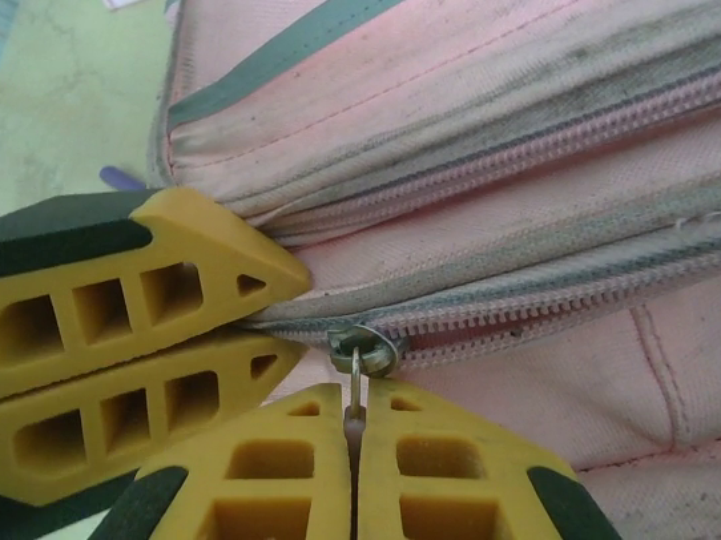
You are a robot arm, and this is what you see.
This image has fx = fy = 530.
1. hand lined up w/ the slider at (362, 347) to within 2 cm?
Yes.
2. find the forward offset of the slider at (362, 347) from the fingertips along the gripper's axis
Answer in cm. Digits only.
0.7
